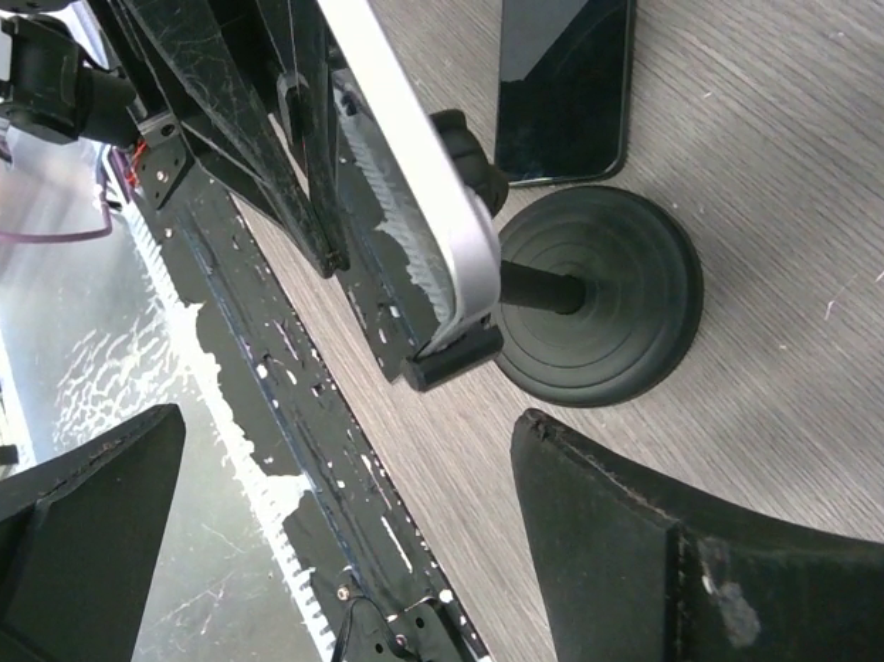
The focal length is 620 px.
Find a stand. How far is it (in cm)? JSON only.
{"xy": [602, 298], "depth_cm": 30.3}
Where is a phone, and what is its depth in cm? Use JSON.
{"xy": [568, 36], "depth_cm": 31.8}
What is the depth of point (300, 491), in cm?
45.0
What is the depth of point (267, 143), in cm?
19.7
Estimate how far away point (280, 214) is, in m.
0.22
